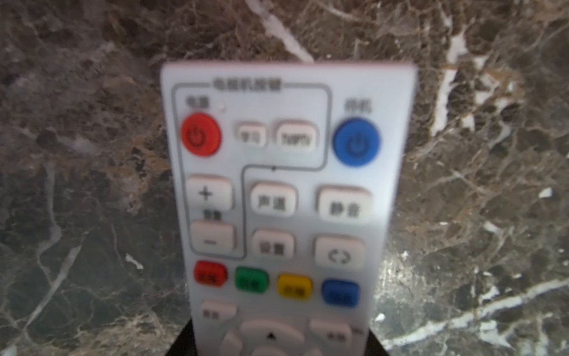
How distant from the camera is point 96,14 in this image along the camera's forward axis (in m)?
0.088

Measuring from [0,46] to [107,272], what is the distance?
0.091 meters

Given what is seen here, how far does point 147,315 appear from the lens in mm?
108

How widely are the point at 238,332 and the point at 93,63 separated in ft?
0.341

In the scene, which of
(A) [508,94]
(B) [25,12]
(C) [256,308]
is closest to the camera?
(C) [256,308]

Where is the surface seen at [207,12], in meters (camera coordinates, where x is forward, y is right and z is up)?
(0.092, -0.030, 0.059)

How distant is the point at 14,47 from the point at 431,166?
174mm

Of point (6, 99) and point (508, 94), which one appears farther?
point (508, 94)

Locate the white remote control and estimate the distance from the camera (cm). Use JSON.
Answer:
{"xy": [284, 201], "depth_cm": 5.1}

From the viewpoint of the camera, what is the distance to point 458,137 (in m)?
0.110

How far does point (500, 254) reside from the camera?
0.121 meters

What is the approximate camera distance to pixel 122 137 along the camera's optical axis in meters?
0.095

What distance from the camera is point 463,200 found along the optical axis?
0.115 meters

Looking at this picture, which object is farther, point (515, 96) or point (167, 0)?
point (515, 96)

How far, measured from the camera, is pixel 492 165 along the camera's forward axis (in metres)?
0.114

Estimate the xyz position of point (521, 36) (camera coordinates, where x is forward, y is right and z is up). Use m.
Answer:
(0.106, 0.100, 0.055)

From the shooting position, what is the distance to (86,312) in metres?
0.104

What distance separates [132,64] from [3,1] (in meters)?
0.049
